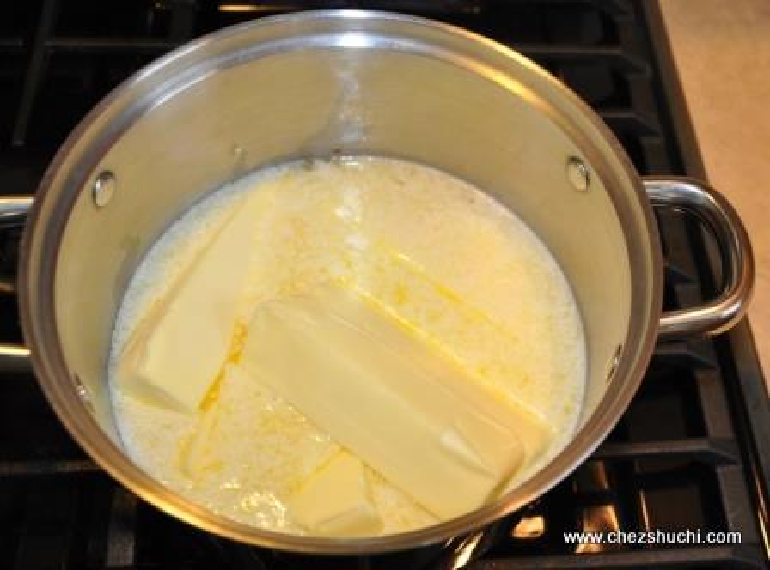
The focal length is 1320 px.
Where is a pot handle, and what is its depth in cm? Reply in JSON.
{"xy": [727, 249], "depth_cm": 48.0}
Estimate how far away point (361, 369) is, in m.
0.53
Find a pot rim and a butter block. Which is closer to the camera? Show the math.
Pot rim: at (262, 536), depth: about 41.4 cm
Butter block: at (389, 399), depth: about 52.1 cm
Compare the depths: 41.4 < 52.1
Closer: pot rim
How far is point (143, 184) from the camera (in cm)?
55.4
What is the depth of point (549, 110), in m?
0.53
